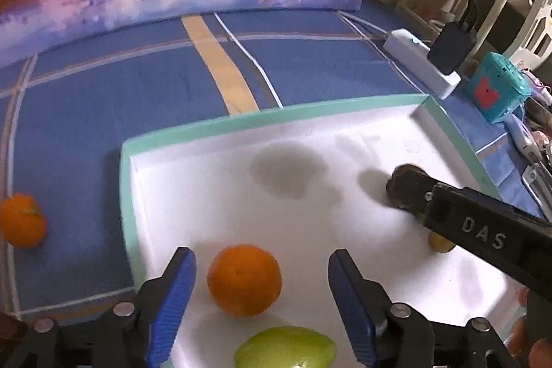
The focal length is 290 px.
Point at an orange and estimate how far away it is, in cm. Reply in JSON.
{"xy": [244, 280], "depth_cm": 13.3}
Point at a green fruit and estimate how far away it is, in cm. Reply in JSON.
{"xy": [283, 362], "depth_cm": 11.0}
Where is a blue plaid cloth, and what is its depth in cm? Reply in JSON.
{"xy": [76, 110], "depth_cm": 20.9}
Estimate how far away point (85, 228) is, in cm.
16.2
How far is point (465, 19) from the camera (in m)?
0.24
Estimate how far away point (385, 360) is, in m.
0.06
